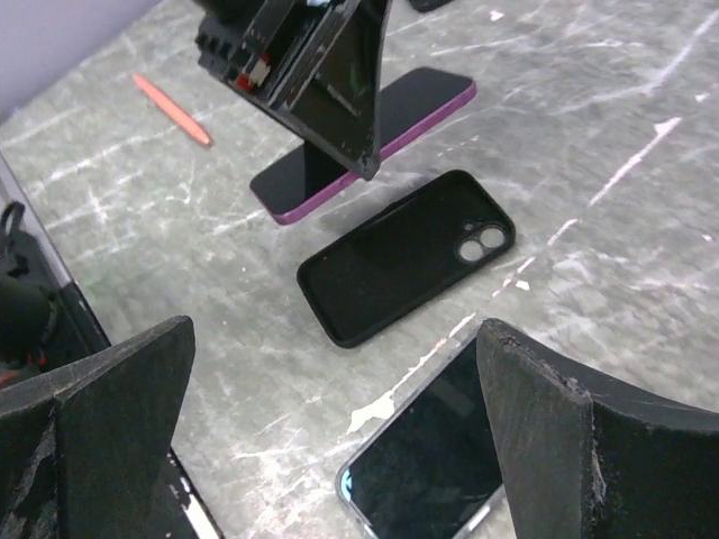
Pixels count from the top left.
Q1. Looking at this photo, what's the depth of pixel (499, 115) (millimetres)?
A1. 392

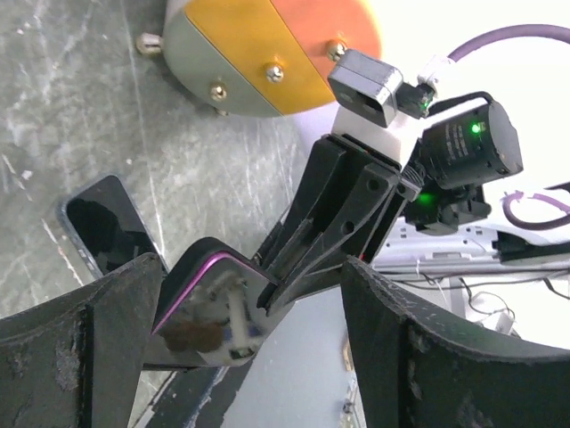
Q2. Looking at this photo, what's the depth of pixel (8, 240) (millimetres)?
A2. 283

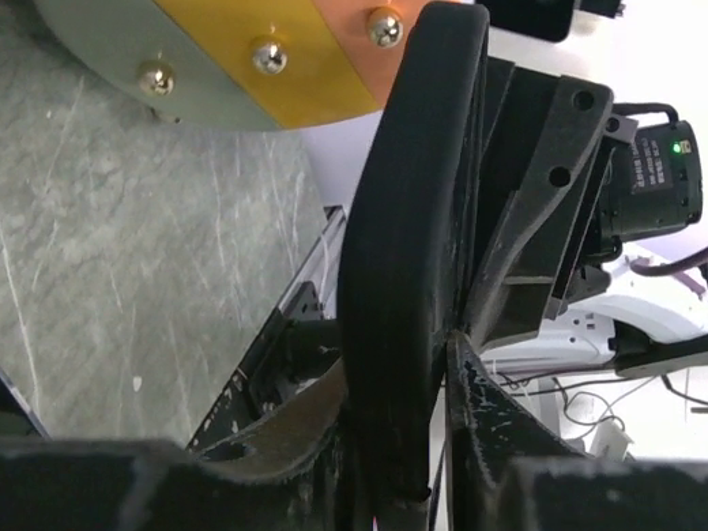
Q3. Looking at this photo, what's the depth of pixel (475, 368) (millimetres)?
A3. 111

